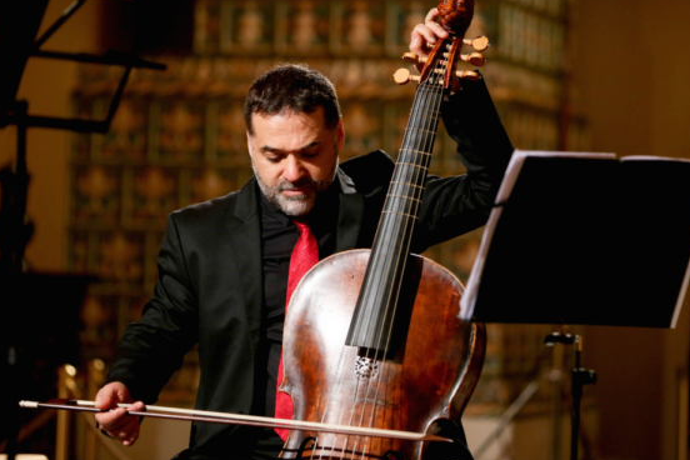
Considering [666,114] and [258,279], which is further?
[666,114]

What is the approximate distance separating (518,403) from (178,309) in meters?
4.35

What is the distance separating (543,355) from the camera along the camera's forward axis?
829 centimetres

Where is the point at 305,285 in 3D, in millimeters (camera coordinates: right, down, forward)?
(-86, 122, 3686)

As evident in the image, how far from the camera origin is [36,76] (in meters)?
9.23

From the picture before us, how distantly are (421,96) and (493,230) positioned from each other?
791 millimetres

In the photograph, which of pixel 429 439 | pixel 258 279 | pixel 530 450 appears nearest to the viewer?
pixel 429 439

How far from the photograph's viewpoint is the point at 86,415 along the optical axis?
7576mm

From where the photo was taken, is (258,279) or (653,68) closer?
(258,279)

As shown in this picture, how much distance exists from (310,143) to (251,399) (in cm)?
64

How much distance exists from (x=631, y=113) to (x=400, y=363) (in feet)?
22.1

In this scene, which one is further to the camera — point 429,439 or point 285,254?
point 285,254

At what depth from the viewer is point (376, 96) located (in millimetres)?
8928

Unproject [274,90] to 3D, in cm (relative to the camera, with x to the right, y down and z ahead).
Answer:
(-17, -34, 417)

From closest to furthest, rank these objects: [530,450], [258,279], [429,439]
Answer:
[429,439] → [258,279] → [530,450]

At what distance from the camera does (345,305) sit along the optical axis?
3.62 m

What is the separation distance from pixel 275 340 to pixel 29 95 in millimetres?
5365

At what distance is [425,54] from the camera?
3.97m

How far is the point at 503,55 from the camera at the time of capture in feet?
28.2

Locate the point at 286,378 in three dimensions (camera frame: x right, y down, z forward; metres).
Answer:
(-0.12, 0.31, 3.57)

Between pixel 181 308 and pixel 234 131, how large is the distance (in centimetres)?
492

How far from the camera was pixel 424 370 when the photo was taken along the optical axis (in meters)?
3.43

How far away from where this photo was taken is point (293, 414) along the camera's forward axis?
354 cm
